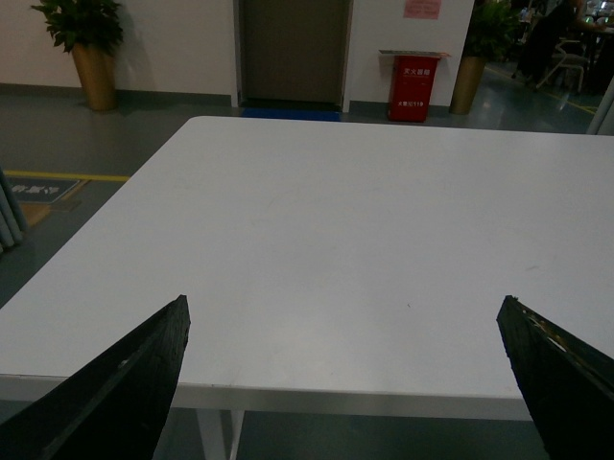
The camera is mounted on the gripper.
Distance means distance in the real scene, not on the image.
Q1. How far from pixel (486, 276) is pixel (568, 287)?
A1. roughly 2.7 in

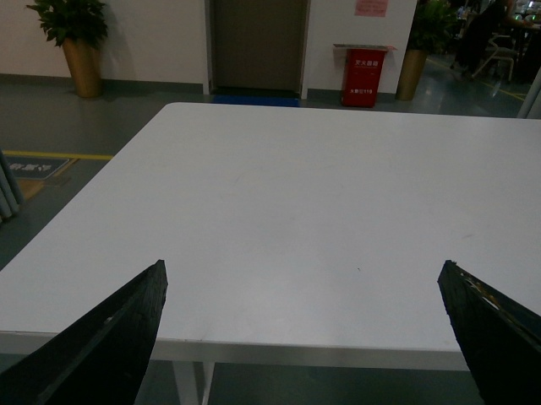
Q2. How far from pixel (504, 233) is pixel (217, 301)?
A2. roughly 12.5 in

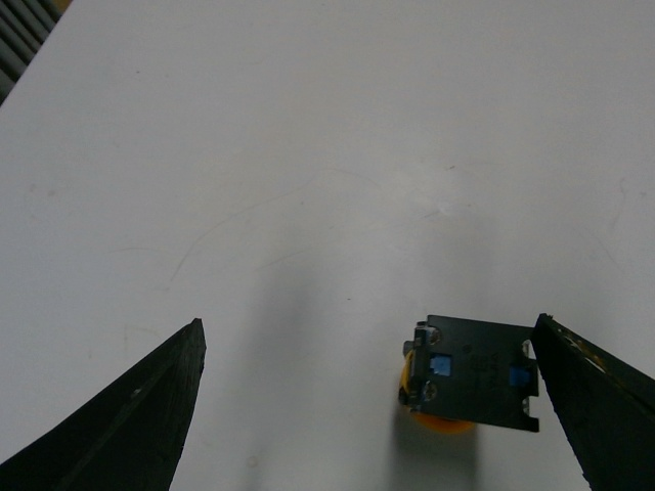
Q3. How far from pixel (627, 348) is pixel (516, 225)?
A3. roughly 3.1 in

